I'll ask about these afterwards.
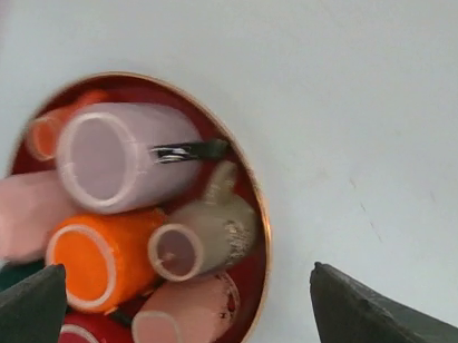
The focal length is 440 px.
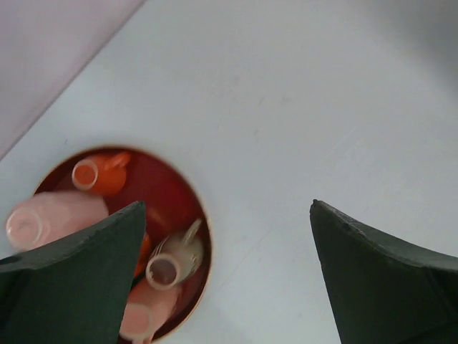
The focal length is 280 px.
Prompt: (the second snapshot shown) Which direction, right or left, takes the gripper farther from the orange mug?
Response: right

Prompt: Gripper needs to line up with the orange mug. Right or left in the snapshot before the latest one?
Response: left

